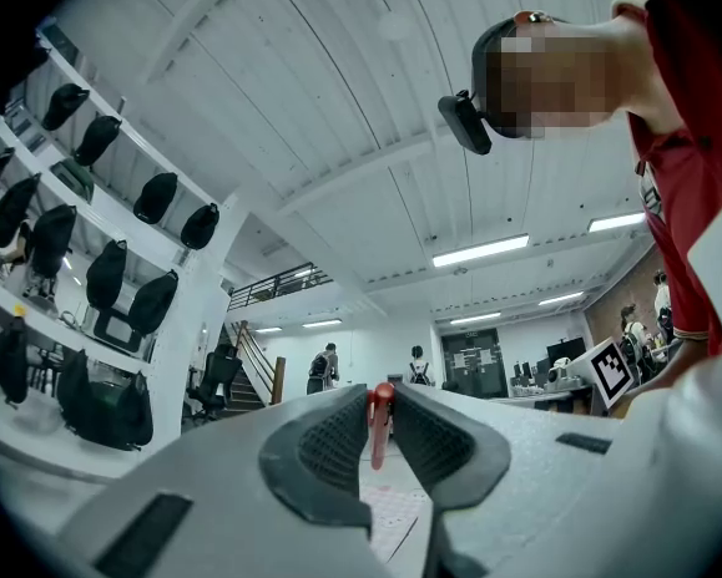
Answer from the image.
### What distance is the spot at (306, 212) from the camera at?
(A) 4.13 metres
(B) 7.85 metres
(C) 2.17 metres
C

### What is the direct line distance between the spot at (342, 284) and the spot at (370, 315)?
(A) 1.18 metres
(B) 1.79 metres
B

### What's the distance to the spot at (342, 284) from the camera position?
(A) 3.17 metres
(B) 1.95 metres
A

